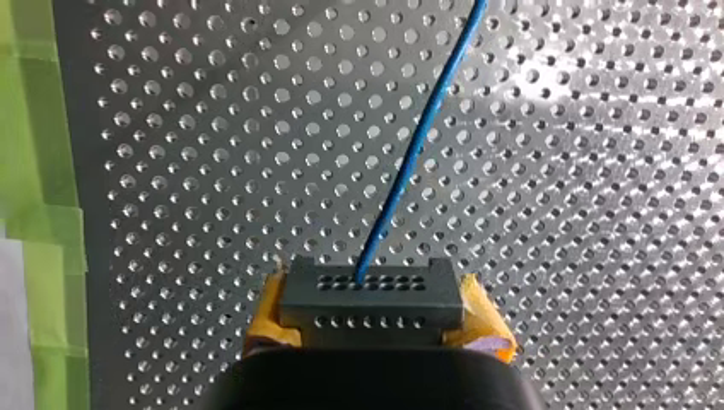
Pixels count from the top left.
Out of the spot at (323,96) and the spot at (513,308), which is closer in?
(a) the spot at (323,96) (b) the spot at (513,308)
(a)

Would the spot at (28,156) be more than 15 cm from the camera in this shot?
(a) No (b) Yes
(b)

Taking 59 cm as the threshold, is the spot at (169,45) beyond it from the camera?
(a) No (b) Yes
(a)

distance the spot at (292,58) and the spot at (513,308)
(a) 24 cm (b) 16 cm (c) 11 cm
(a)

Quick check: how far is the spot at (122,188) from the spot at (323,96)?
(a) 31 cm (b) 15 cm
(b)

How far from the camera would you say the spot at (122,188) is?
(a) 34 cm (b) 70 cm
(a)

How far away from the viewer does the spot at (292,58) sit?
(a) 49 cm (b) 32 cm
(b)

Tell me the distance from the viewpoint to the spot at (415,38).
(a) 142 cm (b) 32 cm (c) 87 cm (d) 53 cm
(b)

